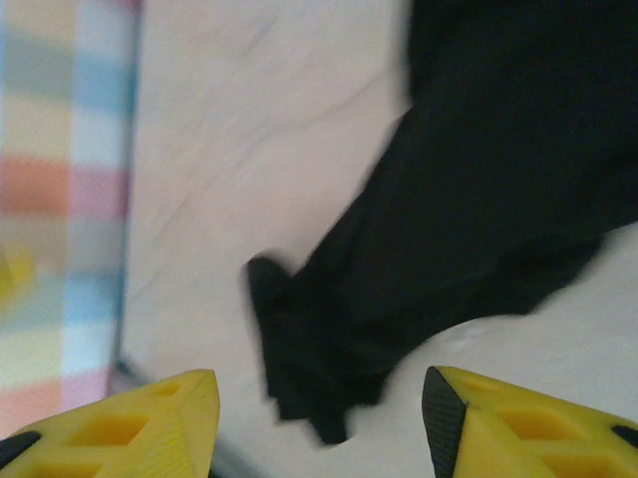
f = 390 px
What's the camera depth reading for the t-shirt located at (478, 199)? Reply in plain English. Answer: About 22.3 centimeters.
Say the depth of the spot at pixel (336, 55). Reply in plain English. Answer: Maybe 33.6 centimeters.
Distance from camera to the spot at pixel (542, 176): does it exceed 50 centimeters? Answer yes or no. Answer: no
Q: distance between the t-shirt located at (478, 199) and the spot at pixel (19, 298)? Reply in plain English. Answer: 65.2 centimeters
